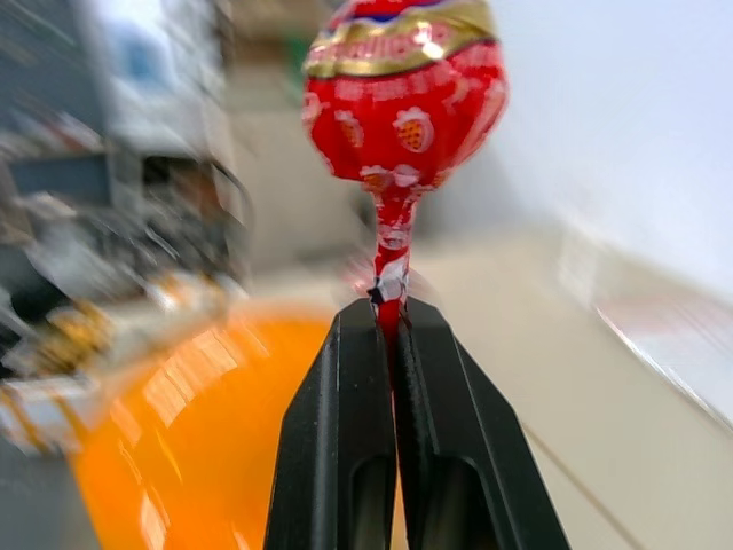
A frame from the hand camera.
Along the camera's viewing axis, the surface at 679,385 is 17.0 inches out.
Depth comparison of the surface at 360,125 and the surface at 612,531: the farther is the surface at 612,531.
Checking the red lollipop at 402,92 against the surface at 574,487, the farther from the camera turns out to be the surface at 574,487.
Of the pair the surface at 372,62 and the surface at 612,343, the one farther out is the surface at 612,343.
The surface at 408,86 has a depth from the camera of 3.1 inches.
